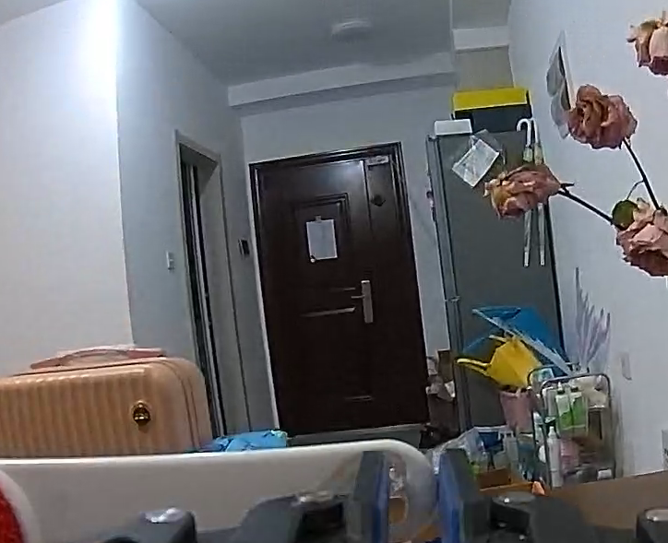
- distance from camera to the point at (89, 290): 9.9 ft
- camera depth of the point at (455, 29): 12.8 ft
- depth of the point at (141, 250): 10.6 ft
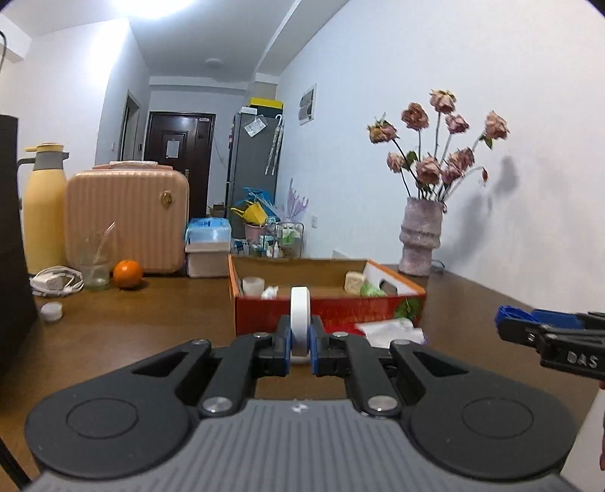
- distance from camera to the pink suitcase seen at (127, 220): 1.7 ft
- camera depth of the white round lid seen at (301, 318): 0.4 ft
- depth of the point at (211, 201): 15.0 ft
